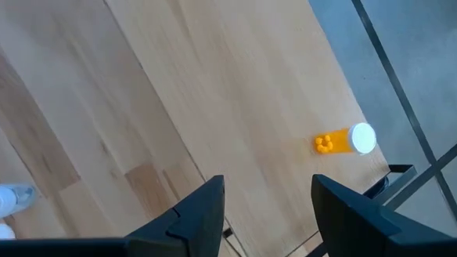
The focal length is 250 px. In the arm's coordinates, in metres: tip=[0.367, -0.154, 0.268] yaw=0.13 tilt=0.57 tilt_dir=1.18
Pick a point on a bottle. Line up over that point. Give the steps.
Bottle: pixel (14, 196)
Where the gripper would land: (216, 178)
Error right in the image ≈ -0.194 m
Error up in the image ≈ -0.020 m
Image right, in the arm's axes = (cos(yaw), sin(yaw)) = (cos(0.13), sin(0.13)) = (0.992, 0.130)
Image up, in the arm's axes = (-sin(yaw), cos(yaw)) = (-0.130, 0.992)
Move = error right × image right + error up × image up = -0.194 × (0.992, 0.130) + (-0.020) × (-0.130, 0.992) = (-0.190, -0.045) m
Goal = tip + move = (0.367, -0.154) + (-0.190, -0.045) = (0.177, -0.199) m
Length of the move = √((-0.190)² + (-0.045)²) = 0.195 m
Lined up before moving (within 0.02 m)? 0.195 ≥ 0.02, so no
